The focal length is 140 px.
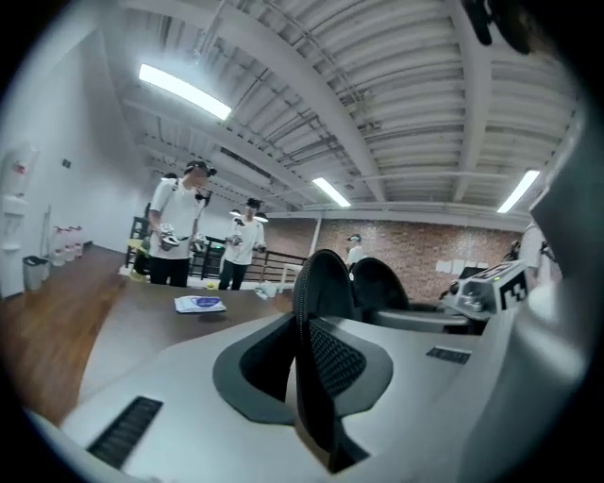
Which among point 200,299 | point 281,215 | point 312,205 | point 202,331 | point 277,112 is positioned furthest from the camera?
point 281,215

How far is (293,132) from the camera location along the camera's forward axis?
6.837ft

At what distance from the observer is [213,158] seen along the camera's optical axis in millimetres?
2661

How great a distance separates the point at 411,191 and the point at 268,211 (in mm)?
5188

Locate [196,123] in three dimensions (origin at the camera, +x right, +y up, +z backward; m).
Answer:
(-1.759, 1.962, -1.763)

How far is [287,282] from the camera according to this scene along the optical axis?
13.980 feet

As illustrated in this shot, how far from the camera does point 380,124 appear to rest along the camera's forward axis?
150.1cm

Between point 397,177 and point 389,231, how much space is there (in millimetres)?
1358

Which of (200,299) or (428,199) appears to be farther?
(428,199)

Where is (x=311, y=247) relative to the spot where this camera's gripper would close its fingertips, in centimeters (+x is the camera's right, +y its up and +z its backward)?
(44.4, -34.0, -443.3)

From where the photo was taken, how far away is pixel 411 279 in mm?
2607

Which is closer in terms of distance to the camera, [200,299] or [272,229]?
[200,299]

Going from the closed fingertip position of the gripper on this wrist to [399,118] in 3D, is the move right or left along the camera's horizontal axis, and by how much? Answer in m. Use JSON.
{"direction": "right", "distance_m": 1.303}

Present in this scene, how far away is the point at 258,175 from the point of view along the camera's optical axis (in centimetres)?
326.7

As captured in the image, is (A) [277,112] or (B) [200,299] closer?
(B) [200,299]

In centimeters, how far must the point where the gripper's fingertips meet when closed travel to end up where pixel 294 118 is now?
246.4

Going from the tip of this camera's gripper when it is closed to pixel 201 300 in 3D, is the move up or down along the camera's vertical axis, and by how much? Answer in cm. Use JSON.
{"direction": "down", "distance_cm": 22.4}

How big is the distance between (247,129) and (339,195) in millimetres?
2170

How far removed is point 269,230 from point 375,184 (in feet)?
15.93

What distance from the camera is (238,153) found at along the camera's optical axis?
8.135 ft

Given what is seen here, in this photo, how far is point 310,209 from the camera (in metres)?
5.01

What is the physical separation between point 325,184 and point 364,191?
1586 millimetres

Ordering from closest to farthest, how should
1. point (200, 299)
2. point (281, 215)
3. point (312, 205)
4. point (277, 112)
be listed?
point (200, 299) < point (277, 112) < point (312, 205) < point (281, 215)

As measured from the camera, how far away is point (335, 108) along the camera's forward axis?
128.5 cm

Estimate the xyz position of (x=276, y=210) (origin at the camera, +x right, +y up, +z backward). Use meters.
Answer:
(-0.937, 1.061, -6.008)

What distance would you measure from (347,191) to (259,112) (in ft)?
9.36

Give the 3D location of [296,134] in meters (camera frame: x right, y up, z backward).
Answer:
(-0.017, 1.720, -2.118)
